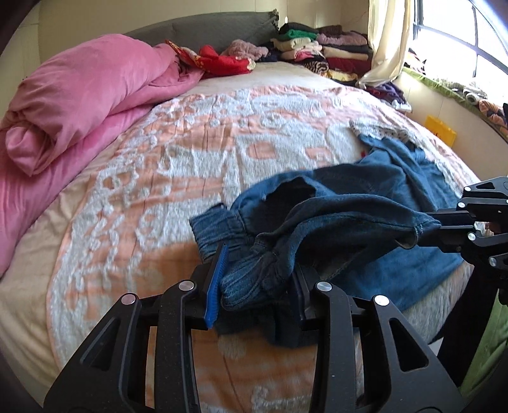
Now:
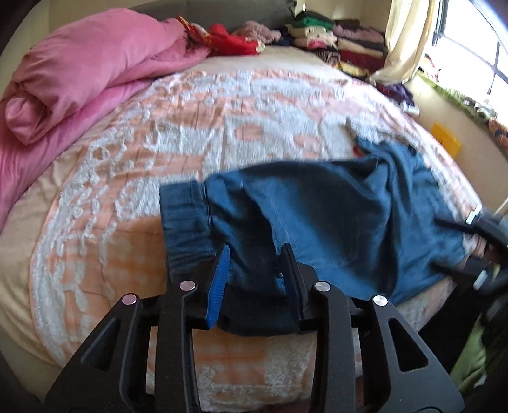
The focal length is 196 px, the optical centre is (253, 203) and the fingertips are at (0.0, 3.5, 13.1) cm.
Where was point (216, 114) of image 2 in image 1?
[225, 135]
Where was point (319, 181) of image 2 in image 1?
[340, 188]
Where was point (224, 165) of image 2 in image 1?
[244, 185]
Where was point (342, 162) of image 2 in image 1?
[356, 167]
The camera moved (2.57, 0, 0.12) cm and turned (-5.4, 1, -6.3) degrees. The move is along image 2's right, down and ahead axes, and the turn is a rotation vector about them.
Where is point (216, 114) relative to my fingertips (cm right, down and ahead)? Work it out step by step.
Same point in image 1: (225, 135)
Lens distortion: too large to triangulate
Depth: about 31.3 cm
Right of the camera: about -6.5 cm
Down from the camera: about -15.4 cm
From the fingertips = (right, down, depth) - fingertips = (-6.5, -15.4, 31.3) - (0.0, 3.5, 13.1) = (-6.5, -18.9, 18.2) cm
Between the fingers? no
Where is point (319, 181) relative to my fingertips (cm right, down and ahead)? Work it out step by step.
Same point in image 1: (340, 188)
Lens distortion: too large to triangulate
Depth: about 19.5 cm
Right of the camera: about 6.9 cm
Down from the camera: about -2.2 cm
From the fingertips = (right, down, depth) - fingertips = (6.9, -2.2, 19.5) - (0.0, 3.5, 13.1) = (6.9, -5.7, 6.4) cm
Between the fingers? no
